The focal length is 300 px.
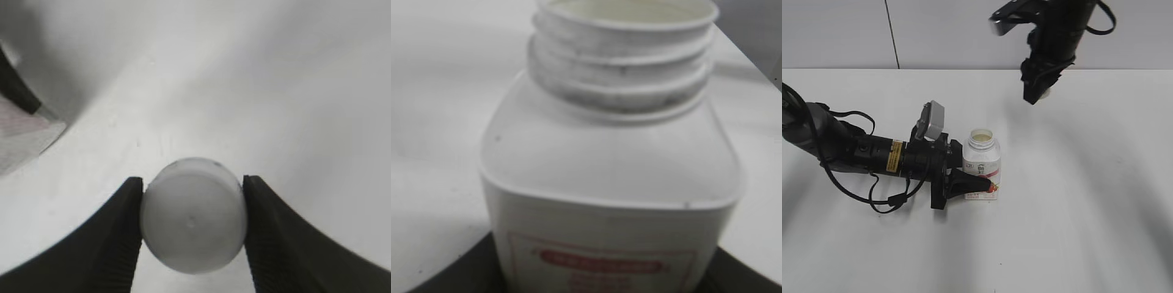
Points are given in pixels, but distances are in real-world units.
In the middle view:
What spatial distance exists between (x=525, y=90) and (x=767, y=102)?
9.00 inches

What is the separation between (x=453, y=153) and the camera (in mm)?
177

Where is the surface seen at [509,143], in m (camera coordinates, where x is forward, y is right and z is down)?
(0.186, -0.048, 0.004)

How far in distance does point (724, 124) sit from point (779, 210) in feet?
0.29

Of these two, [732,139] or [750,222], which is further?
[732,139]

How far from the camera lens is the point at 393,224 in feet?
0.45

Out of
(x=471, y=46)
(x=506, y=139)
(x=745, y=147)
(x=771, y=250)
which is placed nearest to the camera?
(x=771, y=250)

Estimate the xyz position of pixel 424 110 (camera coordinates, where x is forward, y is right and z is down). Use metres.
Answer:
(0.206, -0.110, -0.018)

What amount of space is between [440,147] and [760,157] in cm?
21.6

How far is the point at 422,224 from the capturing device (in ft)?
0.46

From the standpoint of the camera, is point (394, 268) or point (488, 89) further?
point (488, 89)

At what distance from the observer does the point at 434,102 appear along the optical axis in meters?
0.21

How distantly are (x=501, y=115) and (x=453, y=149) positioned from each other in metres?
0.04

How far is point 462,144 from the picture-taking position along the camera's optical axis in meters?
0.18

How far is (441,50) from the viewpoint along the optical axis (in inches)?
10.98

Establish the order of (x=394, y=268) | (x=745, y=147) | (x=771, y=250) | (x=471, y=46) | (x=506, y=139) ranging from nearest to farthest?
1. (x=394, y=268)
2. (x=771, y=250)
3. (x=506, y=139)
4. (x=745, y=147)
5. (x=471, y=46)

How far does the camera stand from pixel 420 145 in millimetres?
179

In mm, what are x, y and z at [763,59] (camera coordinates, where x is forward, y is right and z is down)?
(651, 379, -165)

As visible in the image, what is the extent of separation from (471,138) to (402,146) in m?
0.04

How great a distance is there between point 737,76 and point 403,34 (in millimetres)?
347

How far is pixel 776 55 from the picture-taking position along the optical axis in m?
0.65

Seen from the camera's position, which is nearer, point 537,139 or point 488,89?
point 537,139

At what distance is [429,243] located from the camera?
5.21 inches
